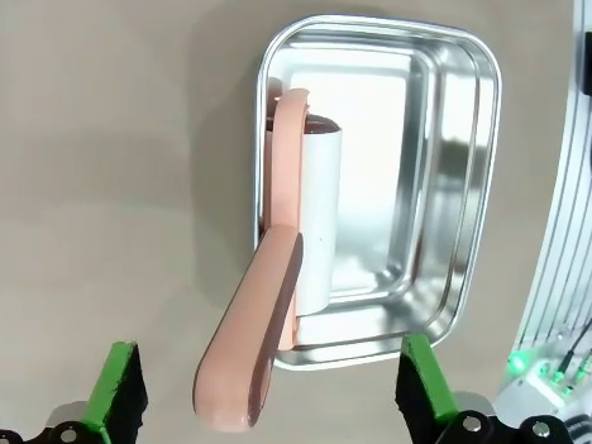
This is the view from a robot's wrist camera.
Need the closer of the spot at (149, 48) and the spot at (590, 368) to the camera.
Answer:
spot at (149, 48)
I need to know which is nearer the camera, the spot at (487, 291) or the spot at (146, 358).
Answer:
spot at (146, 358)
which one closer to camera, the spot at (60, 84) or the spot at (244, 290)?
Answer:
spot at (244, 290)
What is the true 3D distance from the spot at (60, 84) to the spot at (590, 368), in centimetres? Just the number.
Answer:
73.1
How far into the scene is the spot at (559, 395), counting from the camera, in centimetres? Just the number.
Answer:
55.3
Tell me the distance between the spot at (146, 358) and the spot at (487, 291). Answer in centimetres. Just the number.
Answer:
26.0
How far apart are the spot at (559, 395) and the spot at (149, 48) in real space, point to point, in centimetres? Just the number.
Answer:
65.8
